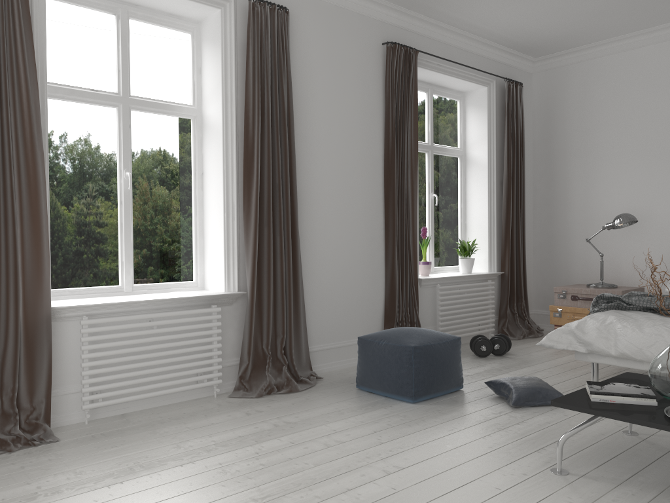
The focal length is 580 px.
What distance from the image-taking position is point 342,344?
15.3ft

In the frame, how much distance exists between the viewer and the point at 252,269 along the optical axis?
392 cm

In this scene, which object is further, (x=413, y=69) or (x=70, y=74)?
(x=413, y=69)

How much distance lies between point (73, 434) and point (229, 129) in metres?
2.13

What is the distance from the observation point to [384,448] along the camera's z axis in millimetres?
2848

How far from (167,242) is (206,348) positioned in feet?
2.73

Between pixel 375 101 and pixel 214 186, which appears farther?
pixel 375 101

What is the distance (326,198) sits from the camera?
14.9ft

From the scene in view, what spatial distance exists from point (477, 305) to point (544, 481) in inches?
139

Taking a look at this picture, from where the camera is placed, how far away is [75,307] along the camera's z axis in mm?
3248

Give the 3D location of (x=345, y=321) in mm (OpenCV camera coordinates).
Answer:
(87, 564, 4699)

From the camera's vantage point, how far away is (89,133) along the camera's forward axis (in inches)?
146

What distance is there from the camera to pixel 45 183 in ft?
10.2

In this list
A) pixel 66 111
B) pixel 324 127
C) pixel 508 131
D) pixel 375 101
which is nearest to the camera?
pixel 66 111

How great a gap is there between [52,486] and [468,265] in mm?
4395

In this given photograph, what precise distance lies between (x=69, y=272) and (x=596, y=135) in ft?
17.0

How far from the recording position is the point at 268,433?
10.2ft

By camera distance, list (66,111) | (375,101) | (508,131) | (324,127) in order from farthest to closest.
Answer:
(508,131) > (375,101) > (324,127) > (66,111)

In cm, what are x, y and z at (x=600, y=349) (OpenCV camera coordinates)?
(168, 62, 368)

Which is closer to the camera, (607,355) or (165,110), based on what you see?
(607,355)

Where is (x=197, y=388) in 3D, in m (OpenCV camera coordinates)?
(-0.88, 0.87, 3.71)

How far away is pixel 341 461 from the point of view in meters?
2.69

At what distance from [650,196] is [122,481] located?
5.31 meters
